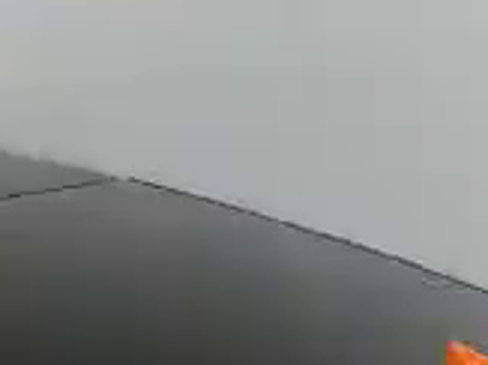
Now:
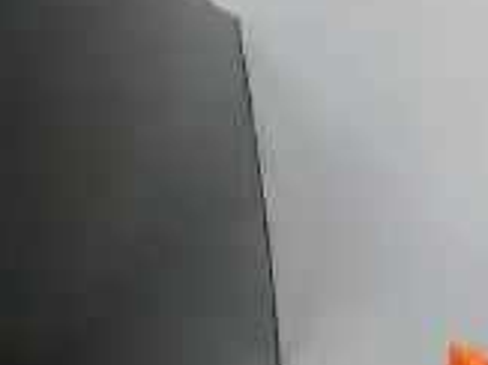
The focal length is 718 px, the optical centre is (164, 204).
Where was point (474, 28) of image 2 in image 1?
[352, 145]
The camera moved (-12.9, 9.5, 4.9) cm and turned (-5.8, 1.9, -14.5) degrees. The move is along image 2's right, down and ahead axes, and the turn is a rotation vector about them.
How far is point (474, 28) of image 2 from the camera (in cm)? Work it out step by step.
Same point in image 1: (352, 145)
Lens distortion: small
Without the rotation = (352, 145) rotated by (5.8, -1.9, 14.5) degrees = (347, 119)
Shift in x = 347 − 474 = -127 px
Pixels from centre = 347 − 164 = 183 px
Depth = (focal length × move right − pixels from centre × move ahead) / shift = (718 × (-12.9) − 183 × 4.9) / (-127) = (-9262.2 − 896.7) / (-127) = -10158.9 / (-127) = 80.0 cm
